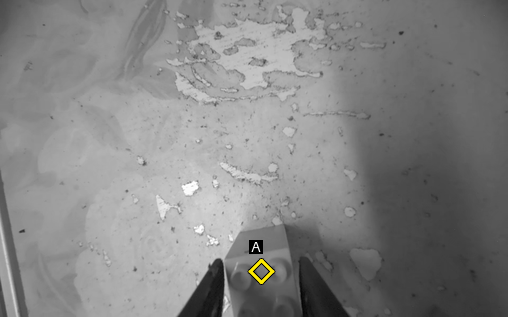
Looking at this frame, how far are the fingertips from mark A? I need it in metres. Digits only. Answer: 0.015
